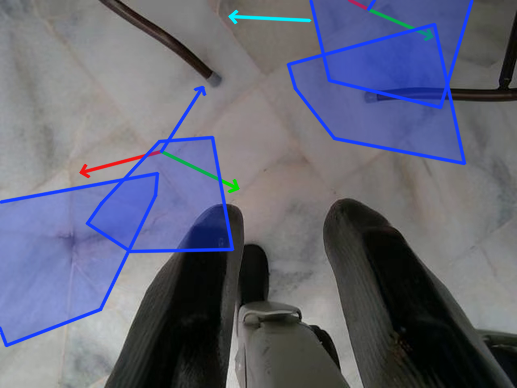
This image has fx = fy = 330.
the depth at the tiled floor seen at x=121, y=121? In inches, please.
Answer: Roughly 27 in.
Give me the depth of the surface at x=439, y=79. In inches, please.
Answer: Roughly 31 in.
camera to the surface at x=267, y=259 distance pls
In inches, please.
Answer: Roughly 27 in.
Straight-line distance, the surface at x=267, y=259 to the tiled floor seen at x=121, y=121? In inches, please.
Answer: Roughly 16 in.
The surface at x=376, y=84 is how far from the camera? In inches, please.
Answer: Roughly 29 in.
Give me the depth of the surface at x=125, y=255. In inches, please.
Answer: Roughly 26 in.
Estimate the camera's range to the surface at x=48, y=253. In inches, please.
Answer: Roughly 25 in.
